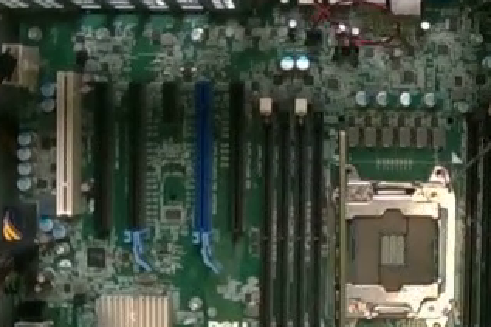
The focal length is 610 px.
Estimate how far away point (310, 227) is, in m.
0.376
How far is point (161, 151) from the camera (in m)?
0.377
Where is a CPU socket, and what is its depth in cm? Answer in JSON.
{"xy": [400, 222], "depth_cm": 37.5}
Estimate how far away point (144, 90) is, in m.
0.375
